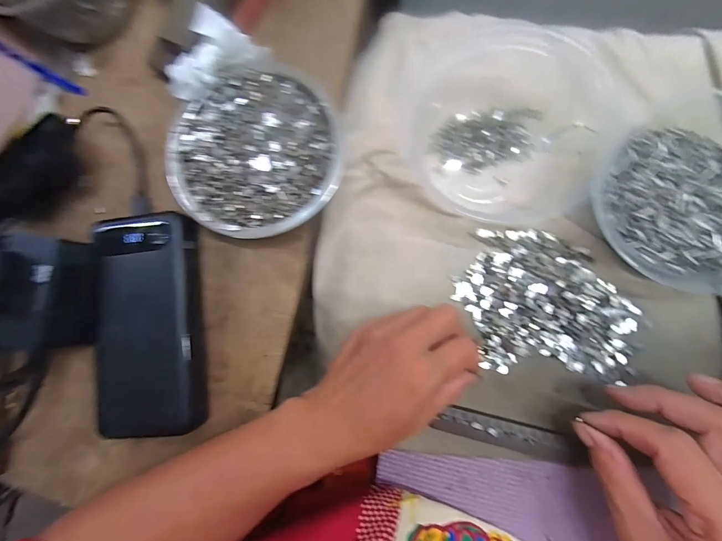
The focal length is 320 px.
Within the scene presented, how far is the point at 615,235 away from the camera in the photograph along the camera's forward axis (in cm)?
21.2

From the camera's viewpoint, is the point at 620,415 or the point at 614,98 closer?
the point at 620,415

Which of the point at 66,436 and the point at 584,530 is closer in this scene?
the point at 584,530

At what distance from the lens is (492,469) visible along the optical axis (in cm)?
23.9

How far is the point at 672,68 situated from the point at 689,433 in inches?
10.38

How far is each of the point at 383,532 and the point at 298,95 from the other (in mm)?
287

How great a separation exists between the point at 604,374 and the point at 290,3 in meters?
0.368

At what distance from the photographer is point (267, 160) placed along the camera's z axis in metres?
0.225

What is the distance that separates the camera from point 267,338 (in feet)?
0.783

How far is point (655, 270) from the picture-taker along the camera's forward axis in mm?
208

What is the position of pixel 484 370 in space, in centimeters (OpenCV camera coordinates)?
(9.2, 7.5, 24.2)

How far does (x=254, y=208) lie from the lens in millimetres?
228

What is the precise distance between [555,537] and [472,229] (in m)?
0.229

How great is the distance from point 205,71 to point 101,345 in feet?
0.674

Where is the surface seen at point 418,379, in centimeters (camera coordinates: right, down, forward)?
(3.3, 6.2, 18.3)

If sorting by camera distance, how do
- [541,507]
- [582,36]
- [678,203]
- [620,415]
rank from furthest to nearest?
[582,36]
[541,507]
[678,203]
[620,415]

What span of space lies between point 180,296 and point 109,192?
11.9 cm

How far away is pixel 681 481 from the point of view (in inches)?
6.06

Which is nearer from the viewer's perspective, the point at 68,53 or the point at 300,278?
the point at 300,278

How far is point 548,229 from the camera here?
0.250 meters

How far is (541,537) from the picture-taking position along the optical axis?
23.0 cm

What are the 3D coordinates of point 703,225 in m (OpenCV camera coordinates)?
(0.218, -0.029, 0.206)

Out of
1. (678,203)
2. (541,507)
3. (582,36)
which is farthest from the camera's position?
(582,36)
